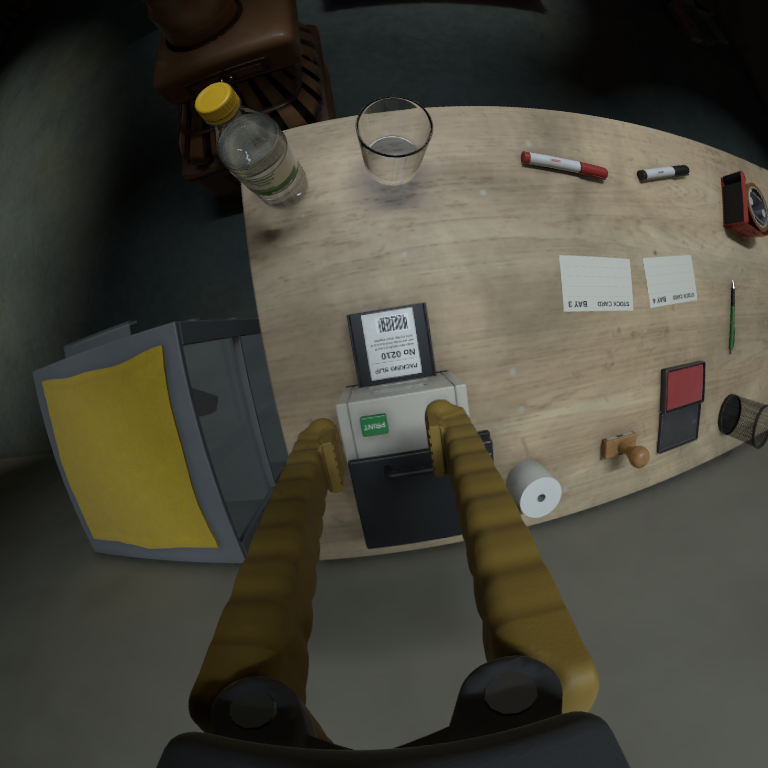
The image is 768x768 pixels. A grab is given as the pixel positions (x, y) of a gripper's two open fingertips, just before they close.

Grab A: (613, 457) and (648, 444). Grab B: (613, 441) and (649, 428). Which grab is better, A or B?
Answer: A

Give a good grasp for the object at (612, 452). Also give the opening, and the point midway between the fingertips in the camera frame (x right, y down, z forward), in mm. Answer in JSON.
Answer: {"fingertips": [[621, 458], [641, 443]], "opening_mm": 40, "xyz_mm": [351, 95, 404]}

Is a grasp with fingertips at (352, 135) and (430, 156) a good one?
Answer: Yes

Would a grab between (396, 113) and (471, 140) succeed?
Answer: No

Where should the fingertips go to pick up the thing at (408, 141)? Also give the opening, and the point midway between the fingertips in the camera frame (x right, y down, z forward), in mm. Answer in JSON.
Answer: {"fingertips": [[356, 158], [428, 163]], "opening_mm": 90, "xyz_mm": [10, -280, 376]}

